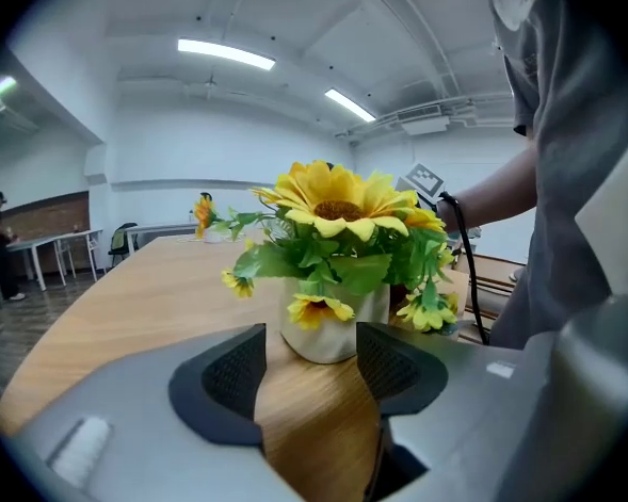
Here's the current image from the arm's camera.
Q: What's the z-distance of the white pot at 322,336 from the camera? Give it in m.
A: approx. 0.13m
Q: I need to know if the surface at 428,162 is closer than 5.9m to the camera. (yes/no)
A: yes
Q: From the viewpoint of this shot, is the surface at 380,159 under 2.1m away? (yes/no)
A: no
